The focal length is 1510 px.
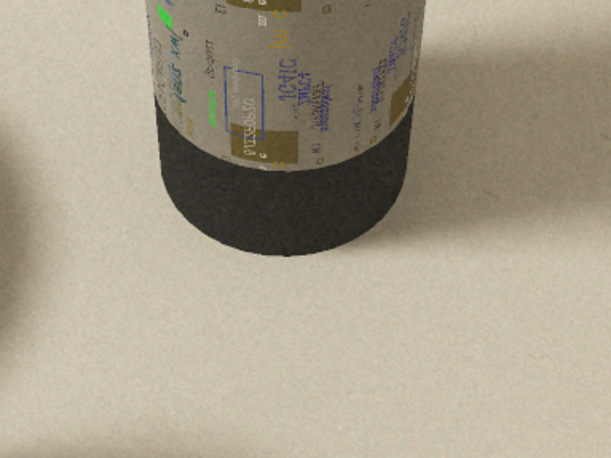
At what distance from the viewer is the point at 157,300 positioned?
433mm

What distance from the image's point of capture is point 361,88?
39.2 centimetres

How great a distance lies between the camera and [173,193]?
0.449 meters

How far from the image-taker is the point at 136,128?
47.1cm

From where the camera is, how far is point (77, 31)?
0.496 metres

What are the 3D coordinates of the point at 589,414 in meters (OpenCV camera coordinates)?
(0.077, 0.050, 0.414)

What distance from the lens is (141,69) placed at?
486mm

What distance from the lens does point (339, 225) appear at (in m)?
0.437

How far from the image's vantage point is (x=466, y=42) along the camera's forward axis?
1.627 ft

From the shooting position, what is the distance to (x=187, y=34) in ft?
1.250
